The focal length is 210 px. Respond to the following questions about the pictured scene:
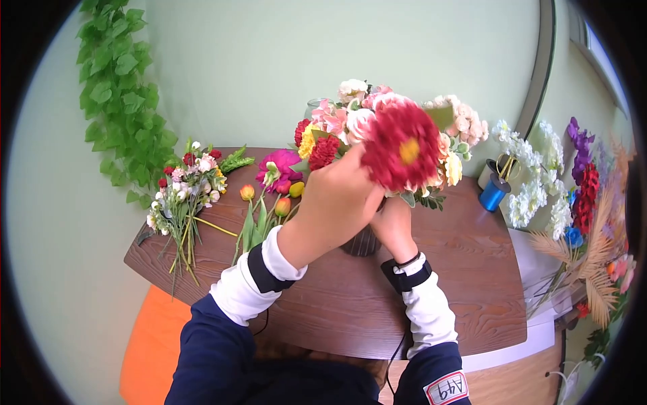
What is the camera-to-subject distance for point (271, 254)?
0.690ft

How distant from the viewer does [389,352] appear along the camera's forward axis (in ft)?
1.011

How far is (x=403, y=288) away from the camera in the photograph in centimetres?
30.2

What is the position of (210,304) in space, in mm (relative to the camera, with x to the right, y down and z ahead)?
(-149, 126, 218)

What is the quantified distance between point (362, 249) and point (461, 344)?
31.3 cm

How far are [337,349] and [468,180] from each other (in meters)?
0.717

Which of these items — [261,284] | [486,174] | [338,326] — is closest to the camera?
[261,284]

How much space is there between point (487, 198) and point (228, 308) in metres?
0.737

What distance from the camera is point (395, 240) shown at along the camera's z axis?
0.307m

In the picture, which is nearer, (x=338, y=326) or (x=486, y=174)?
(x=338, y=326)

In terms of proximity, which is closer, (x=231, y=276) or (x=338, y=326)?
(x=231, y=276)

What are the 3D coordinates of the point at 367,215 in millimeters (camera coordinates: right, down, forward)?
(41, 9, 201)

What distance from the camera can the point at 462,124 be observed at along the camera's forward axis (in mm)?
376

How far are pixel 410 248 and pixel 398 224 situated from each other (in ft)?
0.141

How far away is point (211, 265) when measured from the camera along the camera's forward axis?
1.420ft

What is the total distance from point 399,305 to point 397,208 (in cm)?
20.7

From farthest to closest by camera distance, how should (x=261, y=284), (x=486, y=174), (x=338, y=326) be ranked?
(x=486, y=174) → (x=338, y=326) → (x=261, y=284)

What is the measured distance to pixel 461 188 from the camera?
63.4cm

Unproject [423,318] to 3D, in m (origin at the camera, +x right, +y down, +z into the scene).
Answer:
(0.158, 0.179, 0.273)

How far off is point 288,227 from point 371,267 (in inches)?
10.83

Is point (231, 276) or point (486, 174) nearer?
point (231, 276)

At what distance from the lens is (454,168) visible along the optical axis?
0.706 ft

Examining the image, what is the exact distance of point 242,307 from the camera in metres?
0.220
